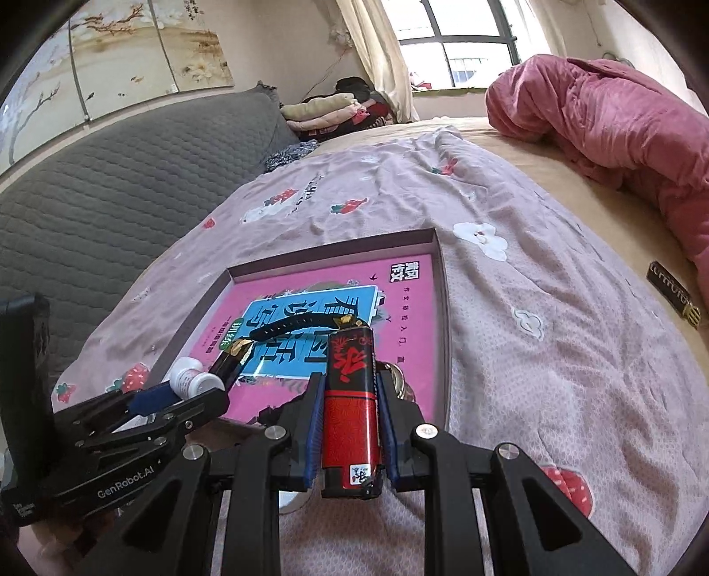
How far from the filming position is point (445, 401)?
0.467 feet

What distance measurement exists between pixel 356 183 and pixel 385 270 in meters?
0.368

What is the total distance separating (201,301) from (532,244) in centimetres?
42.0

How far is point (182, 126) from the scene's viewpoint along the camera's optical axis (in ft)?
2.531

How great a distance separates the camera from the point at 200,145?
865 mm

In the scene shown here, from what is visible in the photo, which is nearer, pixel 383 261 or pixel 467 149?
pixel 383 261

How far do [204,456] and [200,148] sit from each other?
1.241 metres

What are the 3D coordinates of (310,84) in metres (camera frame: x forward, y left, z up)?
(1.865, 0.388, 2.100)

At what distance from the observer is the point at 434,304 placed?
0.233 metres

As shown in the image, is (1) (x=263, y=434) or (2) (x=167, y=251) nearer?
(1) (x=263, y=434)

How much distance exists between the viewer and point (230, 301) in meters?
0.356

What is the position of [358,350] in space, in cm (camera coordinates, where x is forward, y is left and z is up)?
(12.2, -0.3, -1.8)

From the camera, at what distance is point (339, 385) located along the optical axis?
0.365 feet

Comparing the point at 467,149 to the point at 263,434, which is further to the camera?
the point at 467,149

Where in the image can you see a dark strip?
(674, 299)

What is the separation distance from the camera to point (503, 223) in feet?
1.030

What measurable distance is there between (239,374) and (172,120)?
3.774 feet

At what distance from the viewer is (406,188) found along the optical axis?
48.0cm
